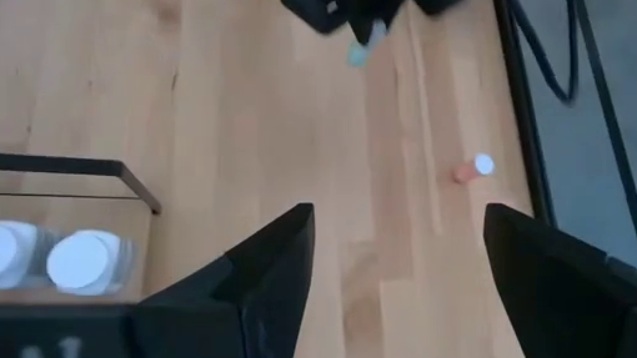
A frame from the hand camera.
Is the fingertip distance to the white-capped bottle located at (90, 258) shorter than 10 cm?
Nope.
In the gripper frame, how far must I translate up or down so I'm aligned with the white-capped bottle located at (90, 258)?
Down by 11.9 cm.
